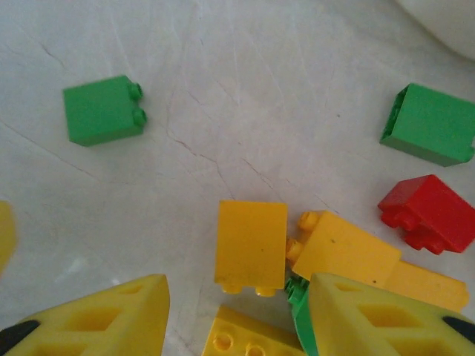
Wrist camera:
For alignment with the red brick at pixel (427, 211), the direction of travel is right.
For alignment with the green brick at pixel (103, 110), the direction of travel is left.
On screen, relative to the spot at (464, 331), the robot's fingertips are higher.
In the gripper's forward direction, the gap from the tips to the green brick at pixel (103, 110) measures 9.5 cm.
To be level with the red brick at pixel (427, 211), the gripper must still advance 4.2 cm.
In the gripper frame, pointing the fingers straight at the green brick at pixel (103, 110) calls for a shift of 7.5 cm to the left and 3.5 cm up.
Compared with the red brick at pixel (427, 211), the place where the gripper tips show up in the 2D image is lower.
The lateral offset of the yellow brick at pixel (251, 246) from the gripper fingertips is 0.6 cm to the right.
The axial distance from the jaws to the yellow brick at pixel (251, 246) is 3.8 cm.
